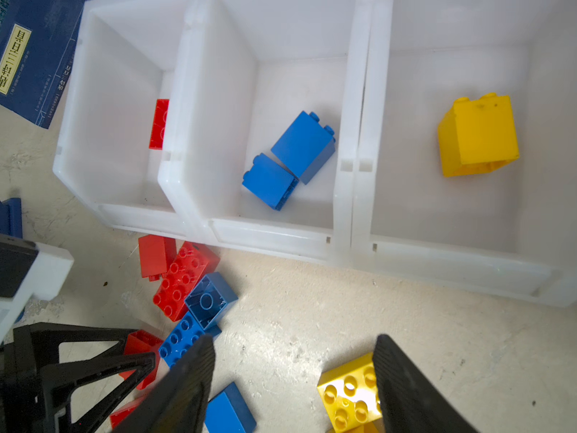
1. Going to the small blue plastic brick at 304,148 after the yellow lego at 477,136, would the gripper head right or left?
left
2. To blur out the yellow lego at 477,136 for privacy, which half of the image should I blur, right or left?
right
